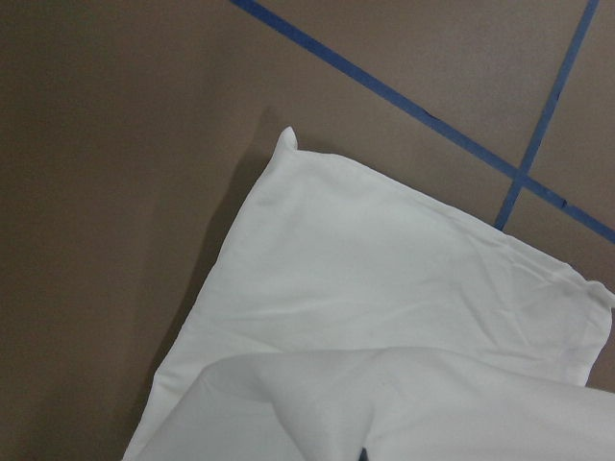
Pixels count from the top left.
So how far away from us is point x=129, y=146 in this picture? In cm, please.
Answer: I'd say 30.1cm.
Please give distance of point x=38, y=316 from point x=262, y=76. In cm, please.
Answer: Looks like 22.1cm.
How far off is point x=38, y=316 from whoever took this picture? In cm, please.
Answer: Estimated at 28.8cm.
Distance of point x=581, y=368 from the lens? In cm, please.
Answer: Roughly 38.4cm from the viewpoint.
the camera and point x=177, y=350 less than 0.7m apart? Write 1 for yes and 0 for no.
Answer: 1
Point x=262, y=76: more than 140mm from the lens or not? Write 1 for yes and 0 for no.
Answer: 1
